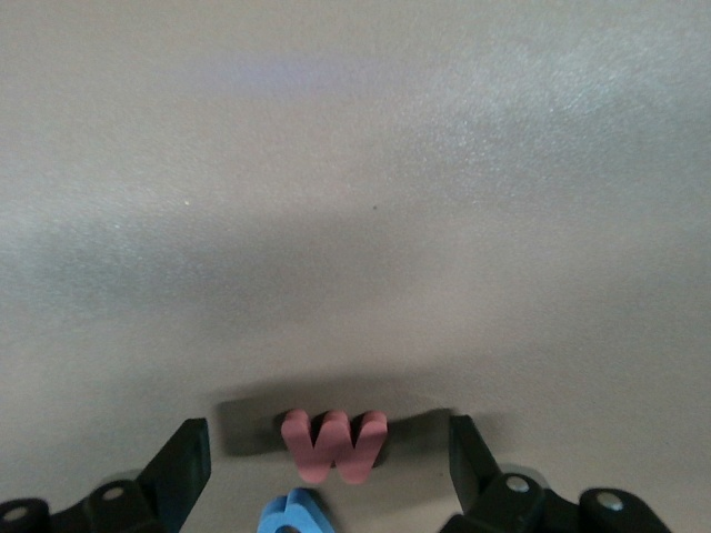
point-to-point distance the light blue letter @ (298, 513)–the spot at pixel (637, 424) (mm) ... 125
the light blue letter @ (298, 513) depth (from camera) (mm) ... 153
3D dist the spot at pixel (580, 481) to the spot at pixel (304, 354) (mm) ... 111
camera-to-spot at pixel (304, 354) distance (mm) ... 150
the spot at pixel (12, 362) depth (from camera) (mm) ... 152
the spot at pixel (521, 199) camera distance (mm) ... 139
